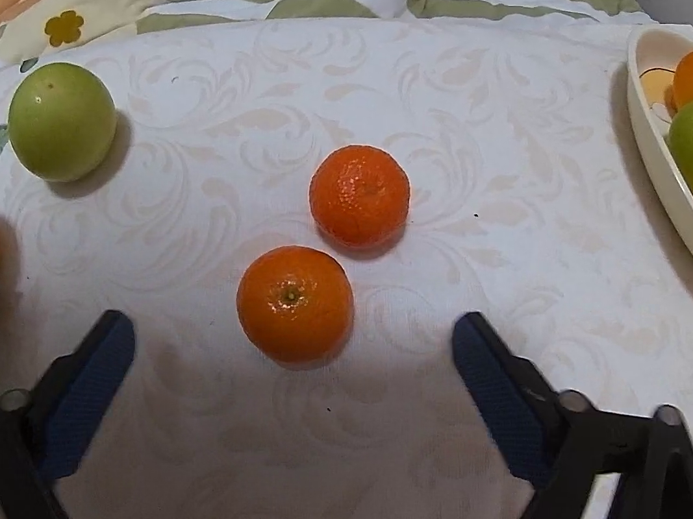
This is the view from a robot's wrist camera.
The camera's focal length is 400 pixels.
Question: From the camera's view, the mandarin located at (360, 189) is on which side of the green apple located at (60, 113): right or left?
Answer: Right

Question: If a laser dot intended for the green apple fell on the mandarin located at (360, 189), would the dot be off to the left or right of where it should be?
Answer: Right

